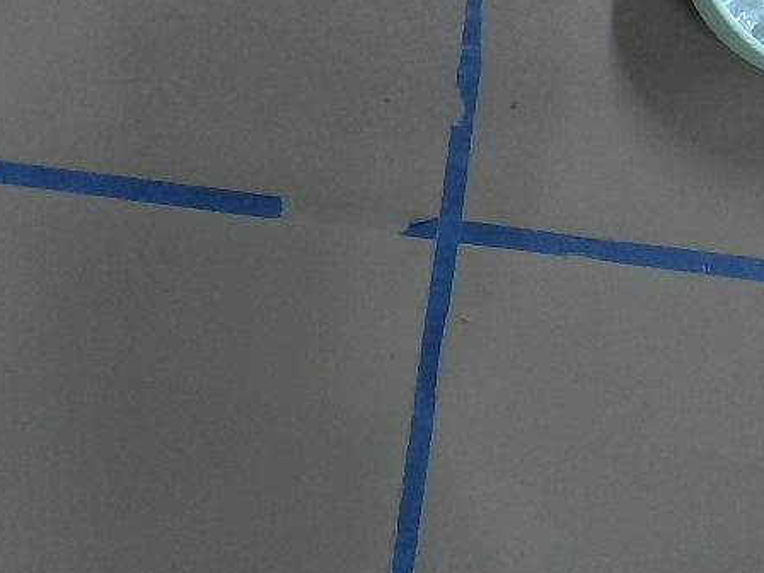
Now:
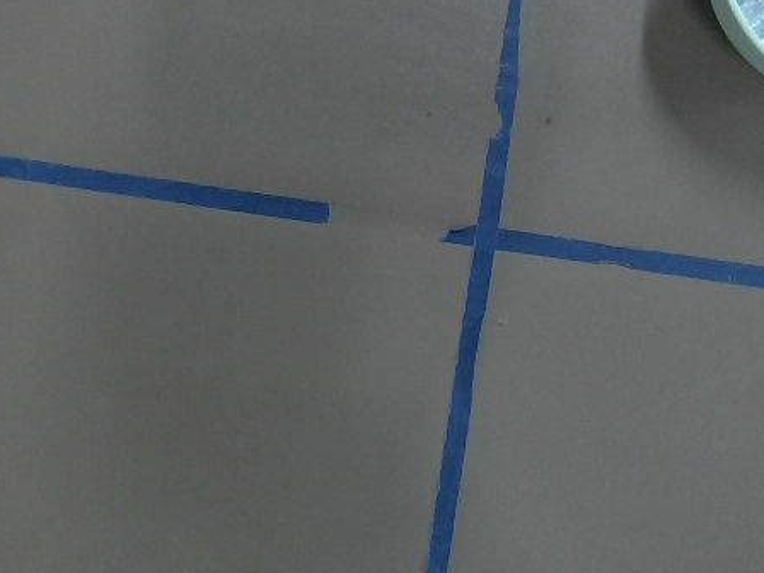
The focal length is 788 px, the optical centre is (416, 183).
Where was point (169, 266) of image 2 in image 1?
[113, 266]
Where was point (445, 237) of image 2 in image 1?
[406, 231]
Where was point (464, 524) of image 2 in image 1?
[429, 529]
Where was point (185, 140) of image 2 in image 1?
[126, 132]
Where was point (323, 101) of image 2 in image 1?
[273, 88]
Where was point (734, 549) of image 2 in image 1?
[709, 549]
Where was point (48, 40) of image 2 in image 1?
out of view
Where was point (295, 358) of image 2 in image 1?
[249, 361]
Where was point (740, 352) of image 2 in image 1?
[715, 345]
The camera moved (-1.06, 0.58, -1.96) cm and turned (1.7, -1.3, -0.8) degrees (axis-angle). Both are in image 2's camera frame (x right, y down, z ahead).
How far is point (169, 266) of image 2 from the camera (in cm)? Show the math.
Match in image 1: (113, 266)
Lens distortion: small
Without the rotation = (113, 266) rotated by (-1.7, 1.3, 0.8) degrees = (131, 285)
Shift in x = 131 - 169 = -38 px
Pixels from centre = 131 - 416 = -285 px
Depth = (focal length * move right - pixels from centre * move ahead) / shift = (788 * (-1.06) - (-285) * (-1.96)) / (-38) = (-835.28 - 558.6) / (-38) = -1393.88 / (-38) = 36.7 cm
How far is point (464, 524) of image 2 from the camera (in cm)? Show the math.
Match in image 1: (429, 529)
Lens distortion: small
Without the rotation = (429, 529) rotated by (-1.7, 1.3, 0.8) degrees = (442, 558)
Shift in y = 558 - 524 = 34 px
Pixels from centre = 558 - 183 = 375 px
Depth = (focal length * move down - pixels from centre * move ahead) / shift = (788 * 0.58 - 375 * (-1.96)) / 34 = (457.04 - (-735)) / 34 = 1192.04 / 34 = 35.1 cm
